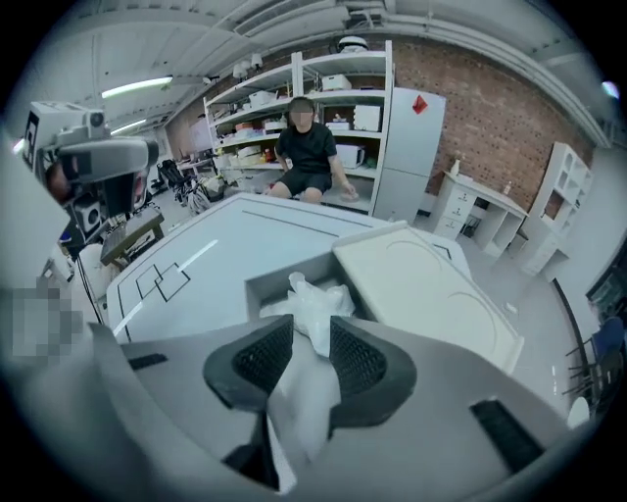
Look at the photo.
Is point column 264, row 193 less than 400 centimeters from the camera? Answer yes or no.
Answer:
Yes.
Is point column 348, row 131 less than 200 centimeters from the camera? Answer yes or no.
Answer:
Yes.
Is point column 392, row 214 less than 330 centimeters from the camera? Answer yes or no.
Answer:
Yes.
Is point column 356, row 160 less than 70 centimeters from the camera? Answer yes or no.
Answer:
No.
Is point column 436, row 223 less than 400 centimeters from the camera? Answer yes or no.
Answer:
Yes.
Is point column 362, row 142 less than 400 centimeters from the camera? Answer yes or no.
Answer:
Yes.
